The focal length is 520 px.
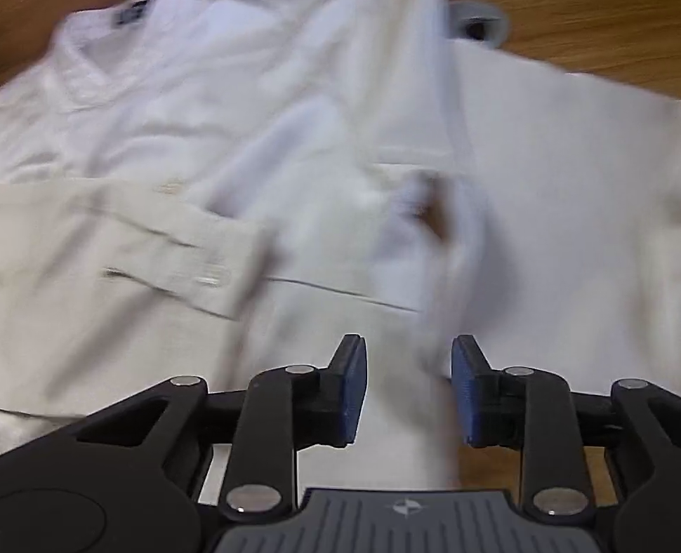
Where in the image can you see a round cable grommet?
(480, 22)

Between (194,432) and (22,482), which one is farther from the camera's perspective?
(194,432)

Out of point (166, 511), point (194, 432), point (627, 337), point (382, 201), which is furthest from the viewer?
point (382, 201)

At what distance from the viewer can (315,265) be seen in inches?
8.74

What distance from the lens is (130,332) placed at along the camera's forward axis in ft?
0.786

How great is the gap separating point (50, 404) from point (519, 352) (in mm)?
220

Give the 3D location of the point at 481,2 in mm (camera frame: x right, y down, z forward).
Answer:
(83, -167, 283)

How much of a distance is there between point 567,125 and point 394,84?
9.0 centimetres

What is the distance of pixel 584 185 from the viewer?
211 mm

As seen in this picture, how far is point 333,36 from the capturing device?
297 millimetres

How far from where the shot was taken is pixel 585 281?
19.3 centimetres

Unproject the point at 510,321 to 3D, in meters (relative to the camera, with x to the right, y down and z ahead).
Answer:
(0.064, 0.018, 0.194)

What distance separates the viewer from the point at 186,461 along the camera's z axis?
0.237 feet

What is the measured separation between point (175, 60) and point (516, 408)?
13.16 inches

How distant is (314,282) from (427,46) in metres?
0.139

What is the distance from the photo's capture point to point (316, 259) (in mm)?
223

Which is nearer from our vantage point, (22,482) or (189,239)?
(22,482)

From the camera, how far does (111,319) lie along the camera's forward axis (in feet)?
0.816
